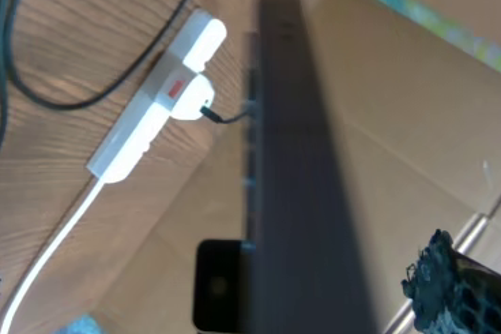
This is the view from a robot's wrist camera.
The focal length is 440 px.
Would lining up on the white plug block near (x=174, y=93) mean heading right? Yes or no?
No
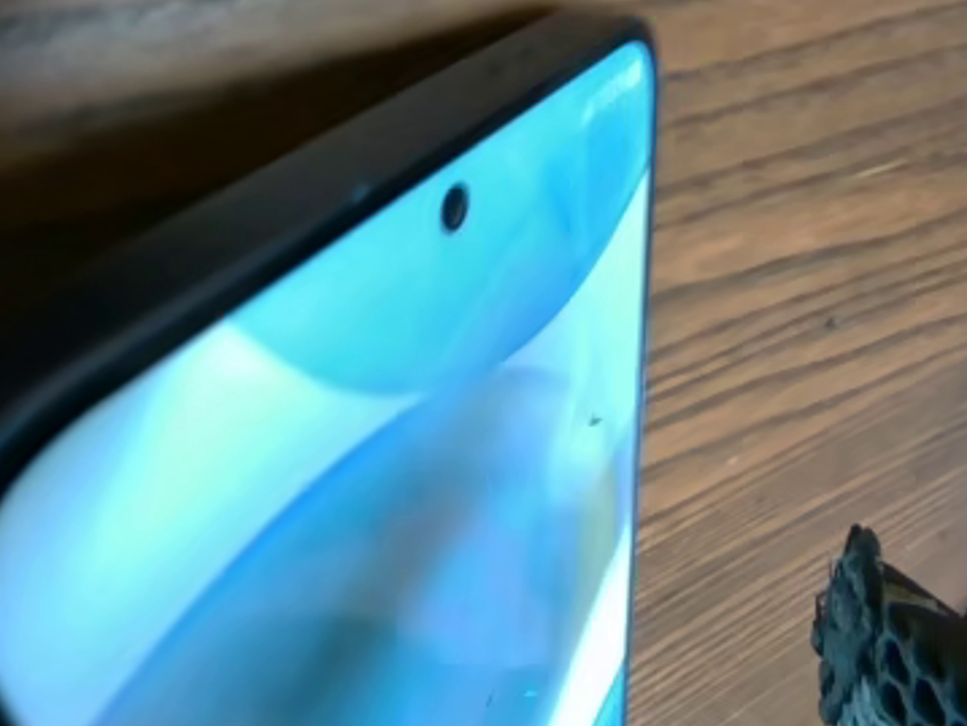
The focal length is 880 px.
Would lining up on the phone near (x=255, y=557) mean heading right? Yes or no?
No
